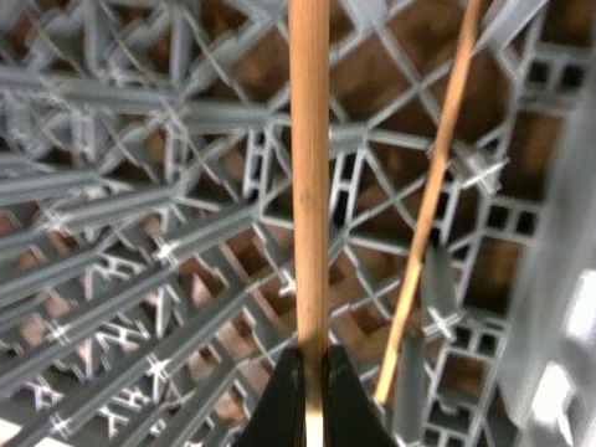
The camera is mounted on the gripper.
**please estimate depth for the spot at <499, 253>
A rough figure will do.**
21 centimeters

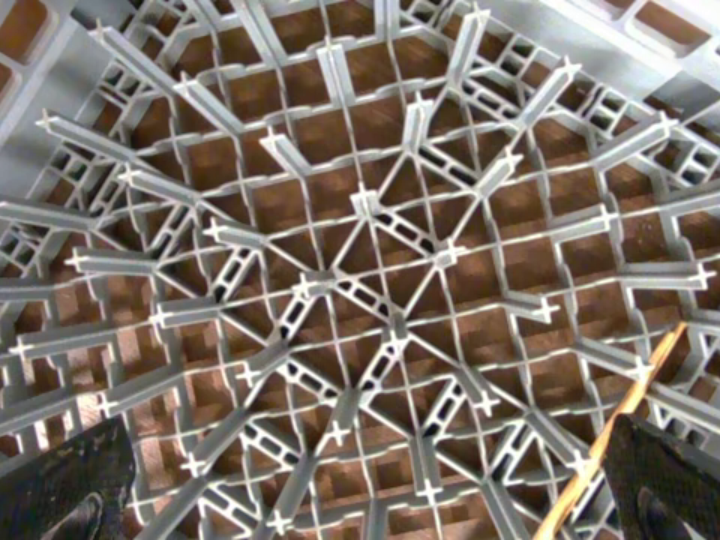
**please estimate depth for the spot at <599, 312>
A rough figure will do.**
32 centimeters

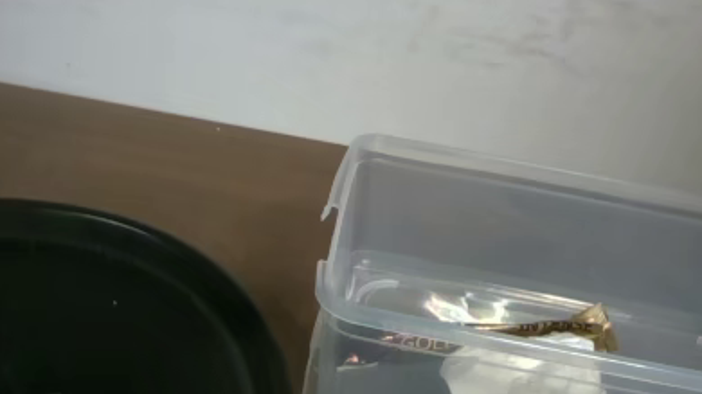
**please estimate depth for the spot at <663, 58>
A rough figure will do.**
56 centimeters

